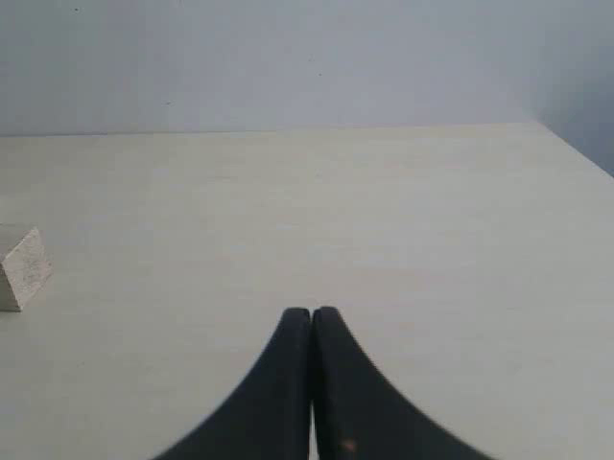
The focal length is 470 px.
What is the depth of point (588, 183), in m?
0.574
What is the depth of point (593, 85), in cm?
68.9
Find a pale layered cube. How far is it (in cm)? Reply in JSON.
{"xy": [20, 266], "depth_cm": 37.7}
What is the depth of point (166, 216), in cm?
50.2
